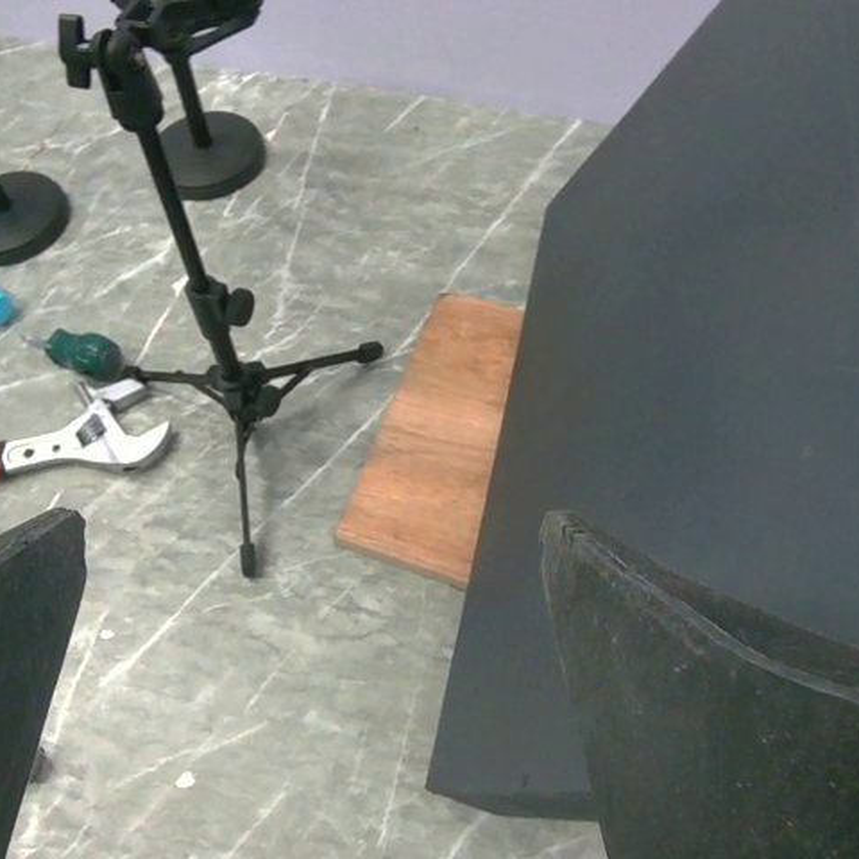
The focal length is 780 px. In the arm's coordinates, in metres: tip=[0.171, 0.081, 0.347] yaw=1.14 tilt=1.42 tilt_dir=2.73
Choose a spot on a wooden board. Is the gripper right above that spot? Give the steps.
Wooden board: pixel (410, 523)
Spot straight below the gripper: (394, 772)
Error right in the picture: about 0.017 m
Error up in the picture: about 0.148 m
Picture right, in the arm's axes = (cos(yaw), sin(yaw)) = (cos(1.14), sin(1.14)) = (0.418, 0.909)
Picture up, in the arm's axes = (-sin(yaw), cos(yaw)) = (-0.909, 0.418)
Move = error right * picture right + error up * picture up = 0.017 * (0.418, 0.909) + 0.148 * (-0.909, 0.418) = (-0.127, 0.077) m
Goal = tip + move = (0.171, 0.081) + (-0.127, 0.077) = (0.044, 0.158) m
Distance to move = sqrt((-0.127)^2 + 0.077^2) = 0.149 m
Lined up (within 0.02 m)? 0.149 >= 0.02, so no
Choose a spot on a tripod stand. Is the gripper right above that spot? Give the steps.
Tripod stand: pixel (237, 380)
Spot straight below the gripper: (394, 772)
Error right in the picture: about -0.091 m
Error up in the picture: about 0.228 m
Picture right, in the arm's axes = (cos(yaw), sin(yaw)) = (cos(1.14), sin(1.14)) = (0.418, 0.909)
Picture up, in the arm's axes = (-sin(yaw), cos(yaw)) = (-0.909, 0.418)
Move = error right * picture right + error up * picture up = -0.091 * (0.418, 0.909) + 0.228 * (-0.909, 0.418) = (-0.245, 0.013) m
Goal = tip + move = (0.171, 0.081) + (-0.245, 0.013) = (-0.074, 0.094) m
Distance to move = sqrt((-0.245)^2 + 0.013^2) = 0.245 m
Lined up (within 0.02 m)? 0.245 >= 0.02, so no
